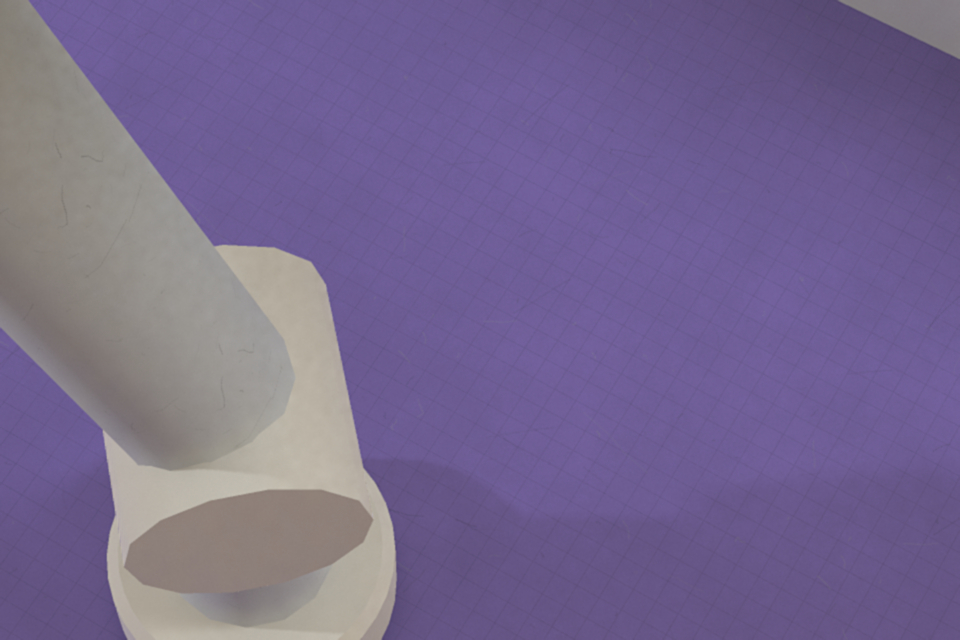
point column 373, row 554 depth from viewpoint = 83.7 cm
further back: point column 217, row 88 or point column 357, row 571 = point column 217, row 88
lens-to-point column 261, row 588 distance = 79.7 cm
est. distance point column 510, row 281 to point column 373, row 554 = 13.4 cm
